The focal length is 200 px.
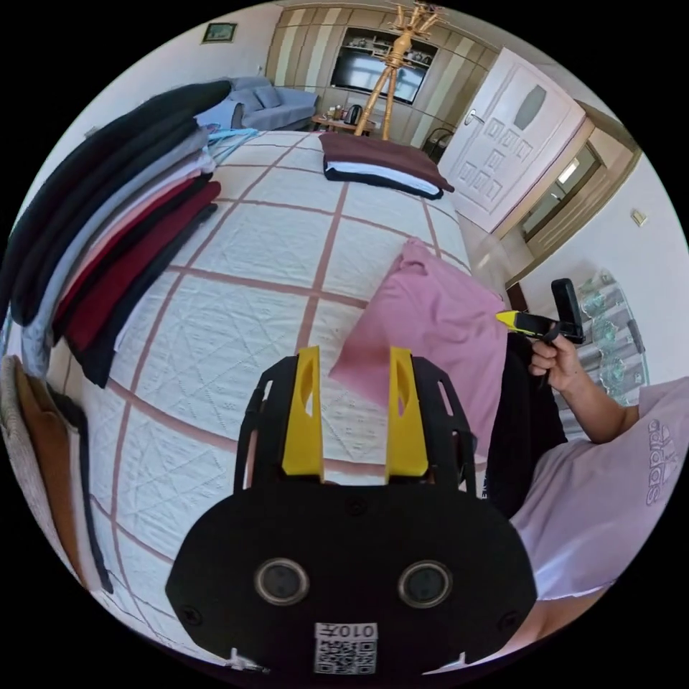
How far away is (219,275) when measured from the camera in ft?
0.701

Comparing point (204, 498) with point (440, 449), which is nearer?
point (440, 449)

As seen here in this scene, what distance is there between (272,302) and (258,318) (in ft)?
0.082

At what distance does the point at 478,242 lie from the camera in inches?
58.10

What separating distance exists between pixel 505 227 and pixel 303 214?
2411 millimetres

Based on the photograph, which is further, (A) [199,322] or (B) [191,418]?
(A) [199,322]

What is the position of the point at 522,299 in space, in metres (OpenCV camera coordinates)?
(1.335, -0.402, 1.147)

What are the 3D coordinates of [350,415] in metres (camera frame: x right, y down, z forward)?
(0.004, 0.060, 0.189)

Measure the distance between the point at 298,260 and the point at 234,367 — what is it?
0.513ft

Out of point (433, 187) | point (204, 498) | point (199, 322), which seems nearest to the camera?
point (204, 498)

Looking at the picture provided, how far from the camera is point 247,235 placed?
244 mm

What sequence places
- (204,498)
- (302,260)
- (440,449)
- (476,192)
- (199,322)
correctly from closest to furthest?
(440,449)
(204,498)
(199,322)
(302,260)
(476,192)

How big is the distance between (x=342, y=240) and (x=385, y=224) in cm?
10.4

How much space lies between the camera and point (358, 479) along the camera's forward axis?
0.554ft

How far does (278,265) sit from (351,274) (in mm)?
94

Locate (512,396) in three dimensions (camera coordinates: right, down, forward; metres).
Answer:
(0.312, 0.082, 0.297)

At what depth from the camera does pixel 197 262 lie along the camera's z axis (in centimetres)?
21.4

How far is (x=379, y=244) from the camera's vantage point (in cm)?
28.4

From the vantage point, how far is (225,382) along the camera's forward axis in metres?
0.175

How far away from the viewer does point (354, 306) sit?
0.234 metres

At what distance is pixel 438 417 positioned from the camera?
77 mm

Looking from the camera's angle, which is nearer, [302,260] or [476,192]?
[302,260]

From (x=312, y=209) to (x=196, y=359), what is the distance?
289 millimetres
